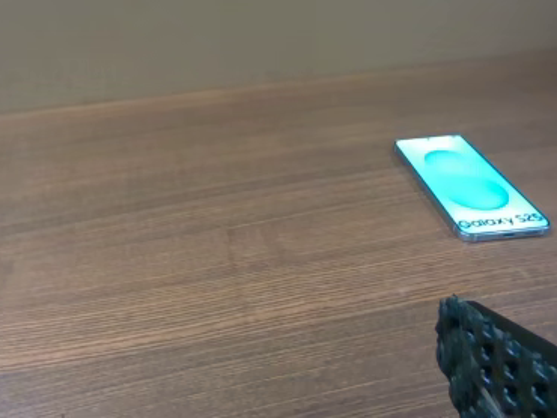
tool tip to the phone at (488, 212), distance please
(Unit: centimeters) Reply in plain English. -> Measured at the fingertips, my distance to the phone at (488, 212) is 35.1 centimeters.
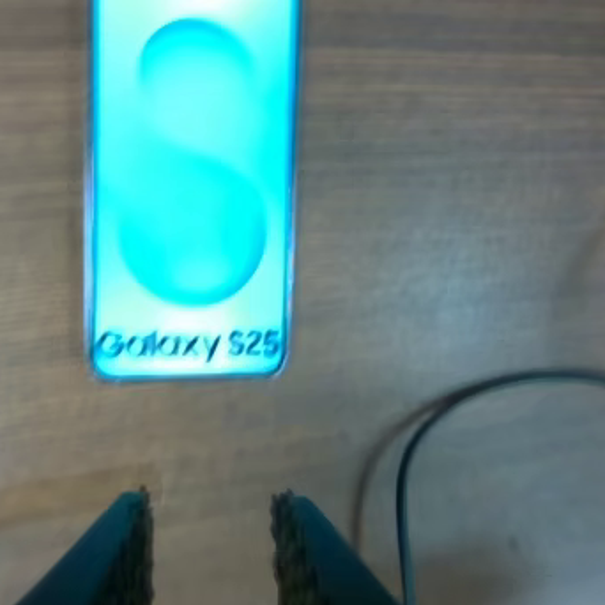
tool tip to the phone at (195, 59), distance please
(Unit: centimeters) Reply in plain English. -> Measured at the fingertips, my distance to the phone at (195, 59) is 15.1 centimeters.
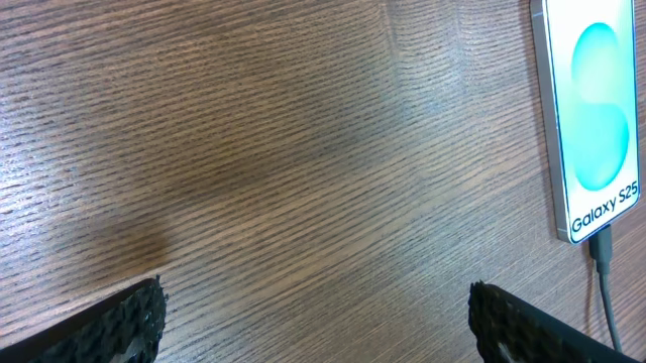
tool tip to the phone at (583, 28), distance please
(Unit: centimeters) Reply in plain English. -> Measured at the fingertips, my distance to the phone at (583, 28) is 19.1 centimeters.
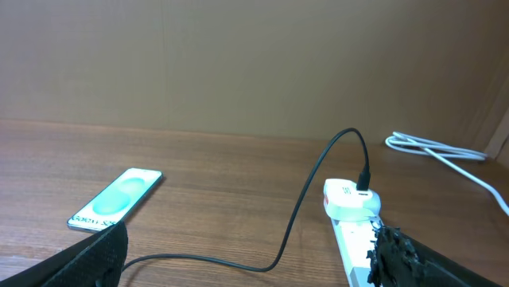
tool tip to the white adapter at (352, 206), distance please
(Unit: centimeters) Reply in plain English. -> Measured at the fingertips, my distance to the white adapter at (352, 206) is 27.2 centimeters.
